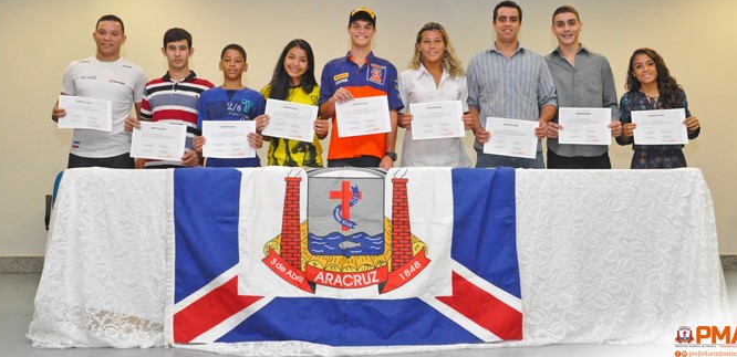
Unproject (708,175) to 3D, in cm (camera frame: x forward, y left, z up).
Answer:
(532, -288, 3)

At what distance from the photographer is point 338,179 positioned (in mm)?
2807

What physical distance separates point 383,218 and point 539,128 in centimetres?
103

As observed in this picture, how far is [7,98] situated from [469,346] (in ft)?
14.6

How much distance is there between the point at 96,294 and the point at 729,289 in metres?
4.03

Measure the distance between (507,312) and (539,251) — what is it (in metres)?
0.31

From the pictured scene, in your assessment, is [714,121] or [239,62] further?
[714,121]

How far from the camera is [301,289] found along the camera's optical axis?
2739mm

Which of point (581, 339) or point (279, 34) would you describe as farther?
point (279, 34)

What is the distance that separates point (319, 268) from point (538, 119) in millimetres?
1556

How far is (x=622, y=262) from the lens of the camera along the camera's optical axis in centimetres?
281

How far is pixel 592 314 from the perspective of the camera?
2.79 metres

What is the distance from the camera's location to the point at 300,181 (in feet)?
9.20

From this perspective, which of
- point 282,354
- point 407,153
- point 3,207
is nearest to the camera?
point 282,354

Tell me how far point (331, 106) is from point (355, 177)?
0.65 metres

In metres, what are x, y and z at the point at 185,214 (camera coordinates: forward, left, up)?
(2.80, 0.81, -0.16)

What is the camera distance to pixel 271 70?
17.5ft

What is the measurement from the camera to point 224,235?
109 inches

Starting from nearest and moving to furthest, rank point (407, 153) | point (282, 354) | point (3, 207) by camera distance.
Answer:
1. point (282, 354)
2. point (407, 153)
3. point (3, 207)

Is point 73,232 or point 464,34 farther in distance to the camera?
point 464,34

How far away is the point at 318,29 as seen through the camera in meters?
5.29

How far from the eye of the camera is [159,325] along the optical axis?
9.14ft

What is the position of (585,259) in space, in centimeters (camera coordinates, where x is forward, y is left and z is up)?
(281, -97, -36)
